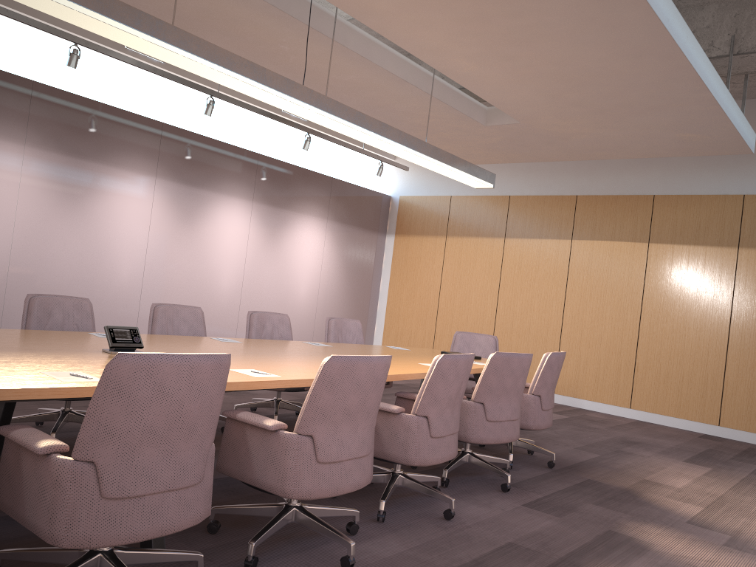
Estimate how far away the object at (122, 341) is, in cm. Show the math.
Opposite edges: (104, 326), (143, 347)
True span ≈ 23.9 cm
Span in pixels = √((143 - 104)² + (347 - 326)²) = 44 px
Focal length ≈ 650 px
Depth = focal length × true span / span in pixels = 650 × 23.9 / 44 = 353.1 cm
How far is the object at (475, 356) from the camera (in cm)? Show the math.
Opposite edges: (441, 350), (482, 357)
True span ≈ 38.7 cm
Span in pixels = √((482 - 441)² + (357 - 350)²) = 42 px
Depth = focal length × true span / span in pixels = 650 × 38.7 / 42 = 598.9 cm
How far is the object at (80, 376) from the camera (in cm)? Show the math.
Opposite edges: (69, 373), (93, 378)
True span ≈ 9.8 cm
Span in pixels = √((93 - 69)² + (378 - 373)²) = 25 px
Depth = focal length × true span / span in pixels = 650 × 9.8 / 25 = 254.8 cm
